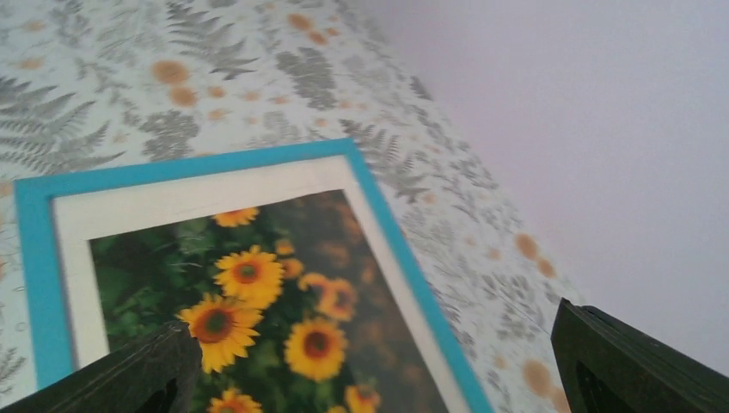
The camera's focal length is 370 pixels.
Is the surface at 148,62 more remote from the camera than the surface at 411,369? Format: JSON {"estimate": true}
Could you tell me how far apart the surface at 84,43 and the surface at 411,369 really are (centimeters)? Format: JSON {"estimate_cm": 51.3}
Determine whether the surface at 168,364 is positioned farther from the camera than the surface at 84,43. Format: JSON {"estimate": false}
